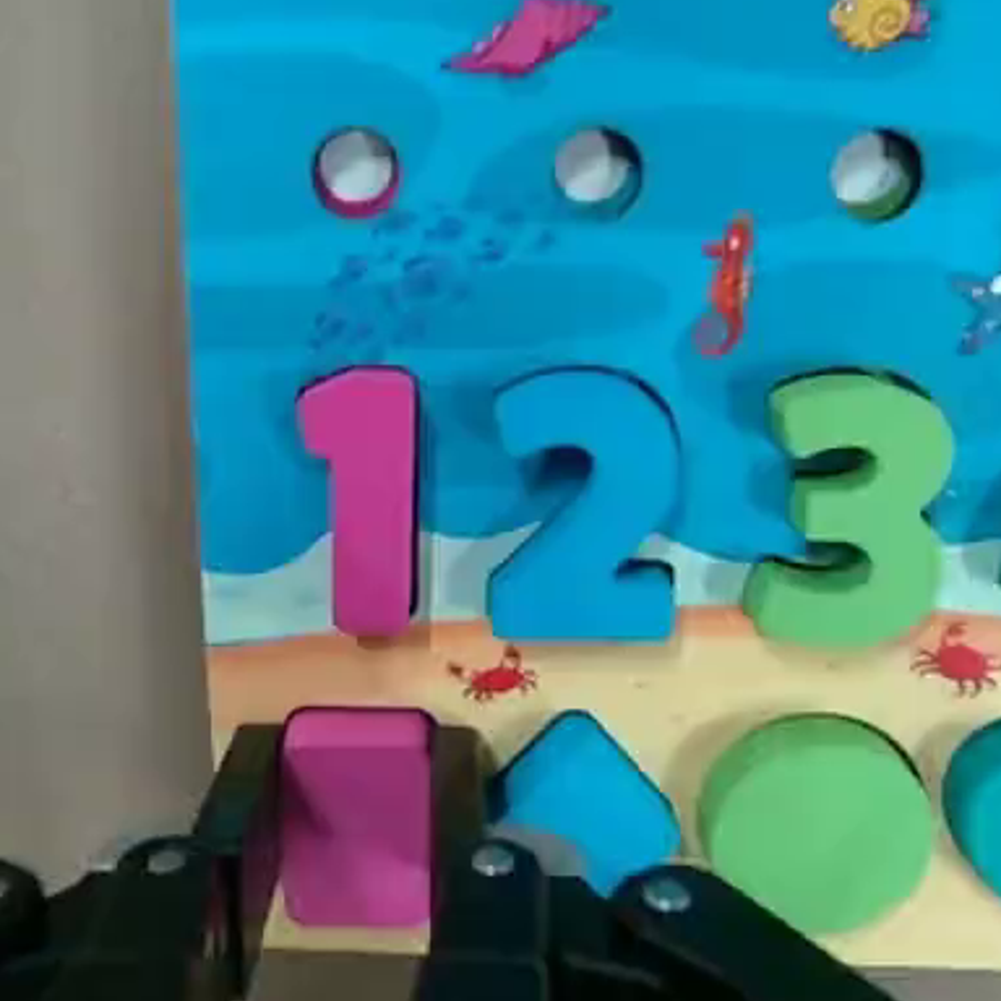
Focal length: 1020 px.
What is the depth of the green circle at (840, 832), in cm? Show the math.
Physical span ≈ 3.6 cm
Endpoints: (725, 752), (916, 884)
Span in the image = √((916 - 725)² + (884 - 752)²) = 232 px
Depth = focal length · physical span / span in the image = 1020 · 3.6 / 232 = 15.8 cm
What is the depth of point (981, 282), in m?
0.137
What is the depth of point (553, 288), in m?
0.140
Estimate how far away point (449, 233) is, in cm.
13.9
